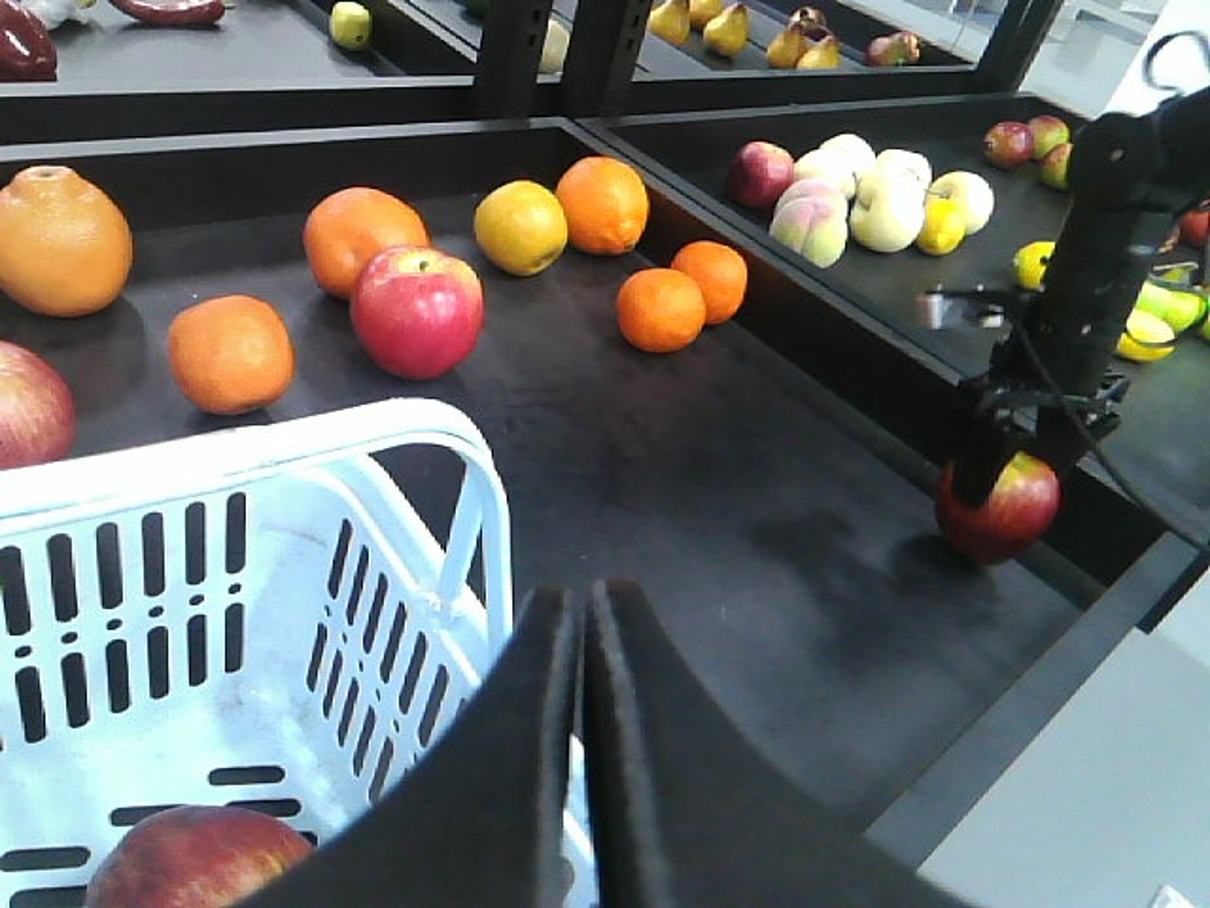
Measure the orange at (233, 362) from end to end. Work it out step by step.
Physical size ≈ 7.1 cm
Edges: (212, 300), (249, 409)
Size in pixels = √((249 − 212)² + (409 − 300)²) = 115 px
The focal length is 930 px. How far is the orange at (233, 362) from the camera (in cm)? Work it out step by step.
Distance = focal length × physical size ÷ size in pixels = 930 × 7.1 ÷ 115 = 57.4 cm
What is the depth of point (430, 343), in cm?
64.8
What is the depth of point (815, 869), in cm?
6.1
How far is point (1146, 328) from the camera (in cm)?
100.7
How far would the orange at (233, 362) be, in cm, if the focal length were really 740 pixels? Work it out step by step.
Distance = focal length × physical size ÷ size in pixels = 740 × 7.1 ÷ 115 = 45.7 cm
